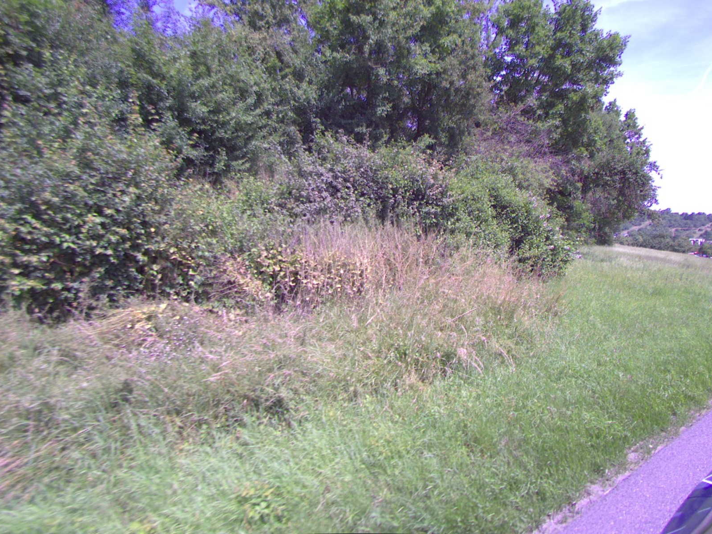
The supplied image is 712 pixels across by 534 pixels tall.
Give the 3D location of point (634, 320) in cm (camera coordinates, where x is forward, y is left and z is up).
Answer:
(944, -599, -111)

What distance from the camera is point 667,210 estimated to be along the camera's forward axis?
30105 mm

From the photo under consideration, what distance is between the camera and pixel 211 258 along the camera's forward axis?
5997mm

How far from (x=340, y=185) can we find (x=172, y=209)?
119 inches

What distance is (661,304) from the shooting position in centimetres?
1165

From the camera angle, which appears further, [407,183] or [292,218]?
[407,183]

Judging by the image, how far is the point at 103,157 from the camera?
534cm

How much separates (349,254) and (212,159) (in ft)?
20.3

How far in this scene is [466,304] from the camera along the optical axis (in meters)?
6.24

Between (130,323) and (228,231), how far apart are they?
6.42 feet

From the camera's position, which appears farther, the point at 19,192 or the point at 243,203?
the point at 243,203

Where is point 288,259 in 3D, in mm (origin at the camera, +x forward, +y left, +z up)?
(6744, 1030, 110)

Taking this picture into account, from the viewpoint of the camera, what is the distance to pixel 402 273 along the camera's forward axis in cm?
760

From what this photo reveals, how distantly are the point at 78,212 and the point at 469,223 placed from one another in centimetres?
719

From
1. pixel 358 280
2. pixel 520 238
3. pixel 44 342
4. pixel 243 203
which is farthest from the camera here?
pixel 520 238

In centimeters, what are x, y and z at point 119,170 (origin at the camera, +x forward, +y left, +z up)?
(562, 299, 118)

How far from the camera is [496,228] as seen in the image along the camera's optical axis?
34.4 feet

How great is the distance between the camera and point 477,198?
10086 mm

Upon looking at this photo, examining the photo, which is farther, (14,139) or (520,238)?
(520,238)

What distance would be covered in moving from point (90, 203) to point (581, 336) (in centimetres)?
771

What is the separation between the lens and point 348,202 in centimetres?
793

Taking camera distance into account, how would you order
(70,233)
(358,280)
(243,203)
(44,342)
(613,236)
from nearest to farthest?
(44,342) < (70,233) < (358,280) < (243,203) < (613,236)

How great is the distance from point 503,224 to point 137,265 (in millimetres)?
8564
